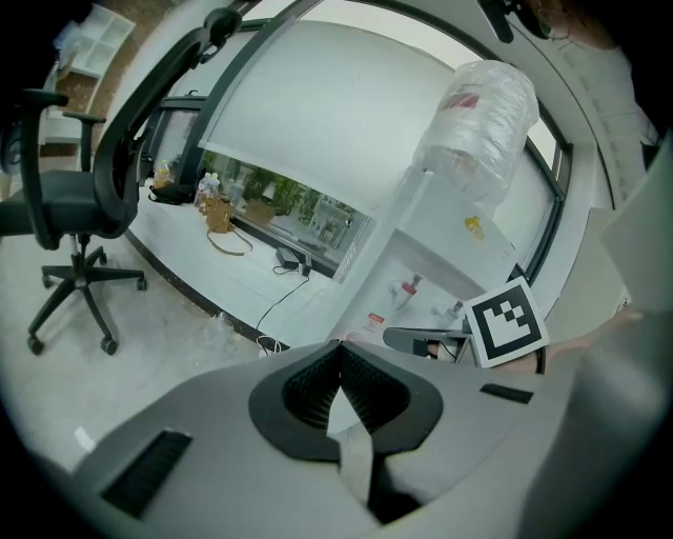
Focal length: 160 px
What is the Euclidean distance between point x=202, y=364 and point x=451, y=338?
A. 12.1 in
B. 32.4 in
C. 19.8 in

B.

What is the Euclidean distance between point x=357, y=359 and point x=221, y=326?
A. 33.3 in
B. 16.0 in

A.

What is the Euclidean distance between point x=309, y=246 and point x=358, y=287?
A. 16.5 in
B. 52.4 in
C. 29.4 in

C.

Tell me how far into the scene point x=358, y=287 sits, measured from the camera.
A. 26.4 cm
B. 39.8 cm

A.

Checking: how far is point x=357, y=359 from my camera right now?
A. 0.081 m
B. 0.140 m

A.

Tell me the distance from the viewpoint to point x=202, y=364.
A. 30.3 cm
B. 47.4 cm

B.

